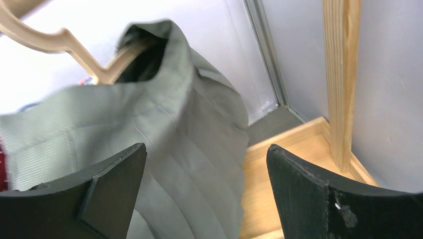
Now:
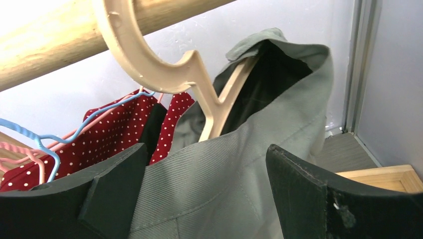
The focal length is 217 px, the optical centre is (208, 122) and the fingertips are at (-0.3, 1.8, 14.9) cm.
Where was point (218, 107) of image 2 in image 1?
[103, 72]
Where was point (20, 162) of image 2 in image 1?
out of view
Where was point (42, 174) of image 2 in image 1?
out of view
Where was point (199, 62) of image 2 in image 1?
[71, 37]
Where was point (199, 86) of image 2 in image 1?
[76, 53]
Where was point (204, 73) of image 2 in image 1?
[79, 45]
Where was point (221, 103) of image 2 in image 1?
[106, 70]
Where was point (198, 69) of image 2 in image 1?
[73, 42]
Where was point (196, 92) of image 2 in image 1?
[76, 58]
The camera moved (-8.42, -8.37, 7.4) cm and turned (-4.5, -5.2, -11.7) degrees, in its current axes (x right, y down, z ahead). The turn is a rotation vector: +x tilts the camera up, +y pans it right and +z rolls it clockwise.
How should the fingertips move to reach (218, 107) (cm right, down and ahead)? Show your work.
Same point in image 1: (103, 72)
Lens distortion: small
Corrected for the turn = (103, 72) rotated by (4.5, 5.2, 11.7) degrees = (138, 38)
Disparity in x = 138 − 218 = -80 px
Pixels from centre = 138 − 208 = -70 px
Depth = (focal length × move right − pixels from centre × move ahead) ÷ disparity = (217 × (-8.42) − (-70) × 7.4) ÷ (-80) = (-1827.14 − (-518)) ÷ (-80) = -1309.14 ÷ (-80) = 16.4 cm
Right of the camera = (x − centre x) × depth ÷ focal length = (218 − 208) × 16.4 ÷ 217 = 0.8 cm
Down from the camera = (y − centre y) × depth ÷ focal length = (107 − 122) × 16.4 ÷ 217 = -1.1 cm
Offset = (right, down, depth) − fingertips = (0.8, -1.1, 16.4) − (-0.3, 1.8, 14.9) = (1.1, -2.9, 1.5) cm
If I closed now, would that point be between the fingertips? no
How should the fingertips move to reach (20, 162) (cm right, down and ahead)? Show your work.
Same point in image 1: out of view, so can't triangulate
Estimated depth ≈ 22.7 cm
Right of the camera ≈ -20.1 cm
Down from the camera ≈ 4.2 cm
Offset = (right, down, depth) − fingertips = (-20.1, 4.2, 22.7) − (-0.3, 1.8, 14.9) = (-19.8, 2.4, 7.8) cm
If I closed now, would that point be between the fingertips? no
